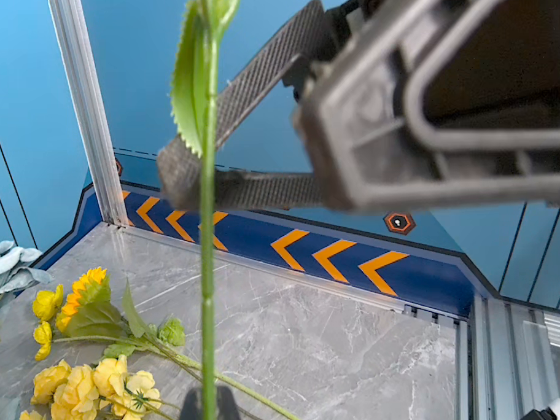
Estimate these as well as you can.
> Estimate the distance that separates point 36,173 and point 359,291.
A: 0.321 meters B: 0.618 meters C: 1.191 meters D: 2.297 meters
B
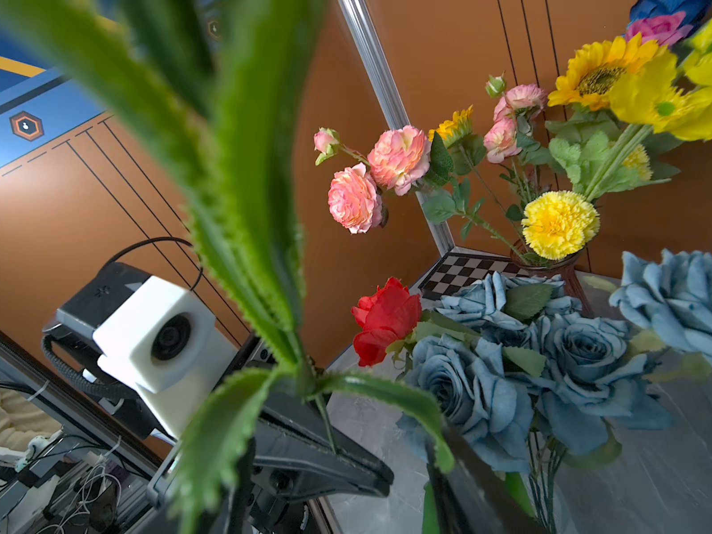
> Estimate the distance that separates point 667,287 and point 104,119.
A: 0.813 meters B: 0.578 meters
A
